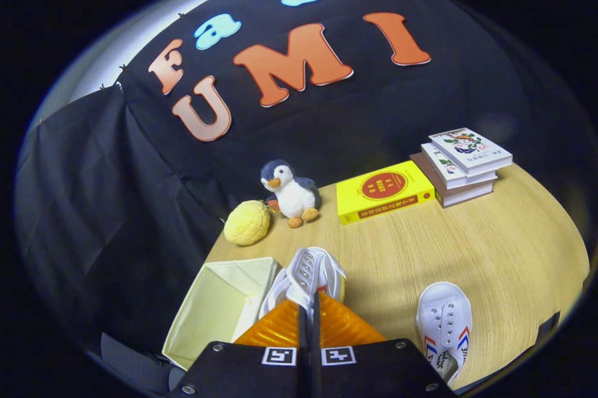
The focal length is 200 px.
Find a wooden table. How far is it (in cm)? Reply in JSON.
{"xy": [464, 252], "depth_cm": 29.9}
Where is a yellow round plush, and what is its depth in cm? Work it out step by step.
Location: (247, 222)
Edges: (224, 223), (270, 223)
Span in pixels = 270 - 224 = 46 px
Real span ~ 14.8 cm
Depth = focal length * real span / span in pixels = 200 * 14.8 / 46 = 64.3 cm
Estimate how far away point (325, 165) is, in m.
0.81
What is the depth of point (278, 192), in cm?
60.3
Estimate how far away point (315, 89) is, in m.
0.59
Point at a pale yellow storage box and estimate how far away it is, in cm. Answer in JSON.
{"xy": [218, 301], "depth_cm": 36.3}
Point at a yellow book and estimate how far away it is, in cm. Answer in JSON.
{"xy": [383, 191], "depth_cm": 50.9}
